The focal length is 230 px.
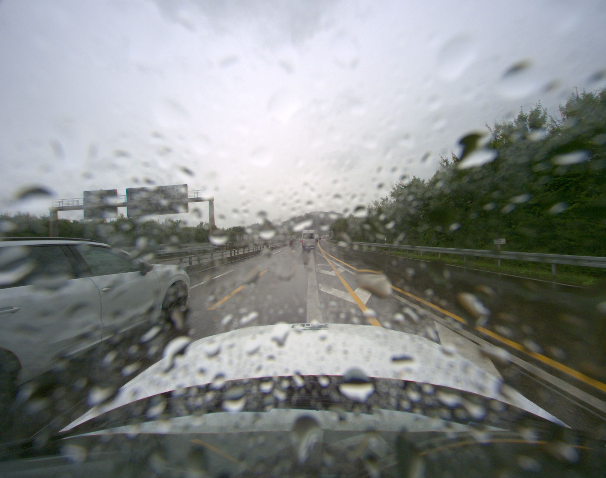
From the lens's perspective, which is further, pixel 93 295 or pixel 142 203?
pixel 142 203

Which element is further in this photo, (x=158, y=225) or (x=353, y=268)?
(x=158, y=225)

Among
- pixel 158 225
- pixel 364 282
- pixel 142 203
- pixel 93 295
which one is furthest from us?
pixel 158 225

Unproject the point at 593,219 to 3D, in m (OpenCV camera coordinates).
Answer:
(11.36, -0.69, 9.00)

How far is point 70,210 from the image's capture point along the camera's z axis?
32590 millimetres

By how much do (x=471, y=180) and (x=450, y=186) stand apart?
47.5 inches

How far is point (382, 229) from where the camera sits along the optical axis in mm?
31394

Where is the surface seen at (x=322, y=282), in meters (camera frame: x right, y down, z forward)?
(0.52, 1.50, 7.60)

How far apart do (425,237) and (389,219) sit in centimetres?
875

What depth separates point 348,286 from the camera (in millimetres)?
7003

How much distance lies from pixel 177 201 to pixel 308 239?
19.6 m

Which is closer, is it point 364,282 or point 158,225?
point 364,282

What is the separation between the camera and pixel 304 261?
29999mm

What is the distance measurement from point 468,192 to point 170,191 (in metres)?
36.6

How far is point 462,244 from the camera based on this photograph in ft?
54.7

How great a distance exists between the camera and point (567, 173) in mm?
10384

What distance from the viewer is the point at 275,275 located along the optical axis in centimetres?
958

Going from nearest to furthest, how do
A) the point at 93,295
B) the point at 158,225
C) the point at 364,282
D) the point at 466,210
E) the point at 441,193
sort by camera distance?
the point at 93,295 < the point at 364,282 < the point at 466,210 < the point at 441,193 < the point at 158,225

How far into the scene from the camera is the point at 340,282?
773 centimetres

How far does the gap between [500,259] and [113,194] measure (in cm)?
4595

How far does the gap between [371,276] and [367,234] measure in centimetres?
3134

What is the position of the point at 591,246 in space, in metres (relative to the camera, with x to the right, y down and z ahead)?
(12.09, 0.35, 9.64)

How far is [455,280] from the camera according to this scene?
56.8 feet
